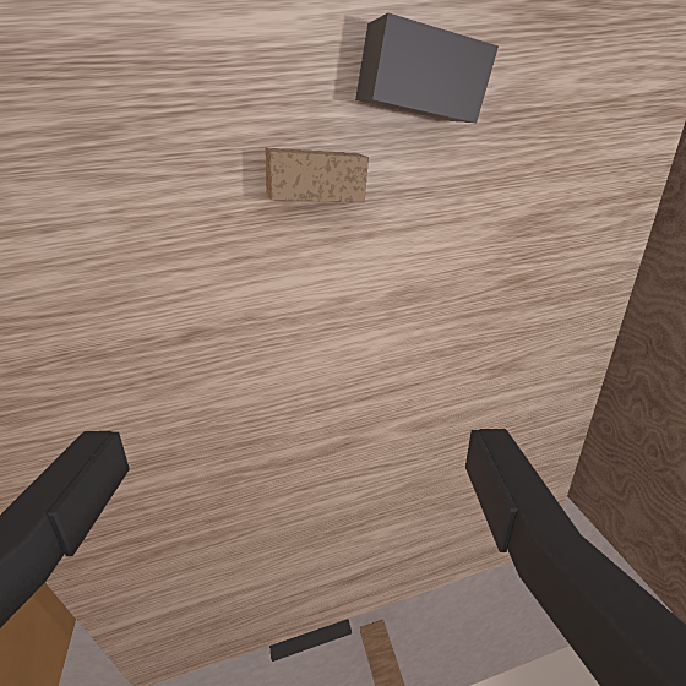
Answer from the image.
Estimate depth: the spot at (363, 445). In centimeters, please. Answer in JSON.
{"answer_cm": 51.7}
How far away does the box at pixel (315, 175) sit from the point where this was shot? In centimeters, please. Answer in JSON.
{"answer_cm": 31.1}
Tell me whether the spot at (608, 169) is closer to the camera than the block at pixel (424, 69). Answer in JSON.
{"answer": false}
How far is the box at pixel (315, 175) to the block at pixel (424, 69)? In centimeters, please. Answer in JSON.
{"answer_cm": 10.5}
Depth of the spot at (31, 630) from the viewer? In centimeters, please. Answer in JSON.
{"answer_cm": 64.2}
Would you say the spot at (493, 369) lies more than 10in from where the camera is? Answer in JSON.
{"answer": true}
